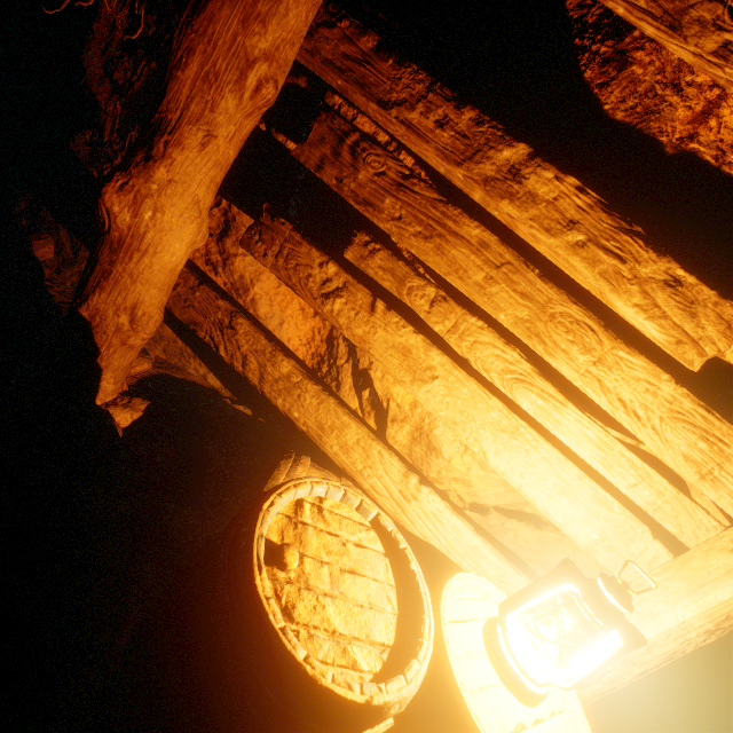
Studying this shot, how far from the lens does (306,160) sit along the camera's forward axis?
164 centimetres

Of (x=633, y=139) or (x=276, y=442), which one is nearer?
(x=633, y=139)

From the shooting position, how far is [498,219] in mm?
1479

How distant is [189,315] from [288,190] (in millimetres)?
908

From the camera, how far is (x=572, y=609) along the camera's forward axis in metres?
1.06

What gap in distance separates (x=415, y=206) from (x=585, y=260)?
0.69 meters

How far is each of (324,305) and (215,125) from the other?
83 cm

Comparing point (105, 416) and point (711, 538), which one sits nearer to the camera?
point (711, 538)

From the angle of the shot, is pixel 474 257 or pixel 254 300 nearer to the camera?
pixel 474 257

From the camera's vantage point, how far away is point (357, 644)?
884 millimetres

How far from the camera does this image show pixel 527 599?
3.69 ft

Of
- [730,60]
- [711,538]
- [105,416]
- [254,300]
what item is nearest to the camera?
[730,60]

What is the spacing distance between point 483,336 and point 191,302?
1482mm

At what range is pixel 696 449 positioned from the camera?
4.50 feet

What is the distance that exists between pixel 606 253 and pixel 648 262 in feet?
0.46

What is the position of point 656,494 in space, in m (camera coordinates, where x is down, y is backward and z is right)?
(0.50, -1.44, 1.14)

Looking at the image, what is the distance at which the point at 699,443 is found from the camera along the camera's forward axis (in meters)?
1.37

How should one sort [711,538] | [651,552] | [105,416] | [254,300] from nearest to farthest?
[711,538] < [651,552] < [105,416] < [254,300]

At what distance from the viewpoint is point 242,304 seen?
248cm

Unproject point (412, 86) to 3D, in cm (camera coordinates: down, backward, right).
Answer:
(-110, -145, 18)

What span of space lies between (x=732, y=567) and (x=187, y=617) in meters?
1.66

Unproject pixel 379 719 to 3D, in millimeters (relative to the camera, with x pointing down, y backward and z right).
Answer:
(756, -784, 28)

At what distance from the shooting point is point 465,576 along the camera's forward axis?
130cm
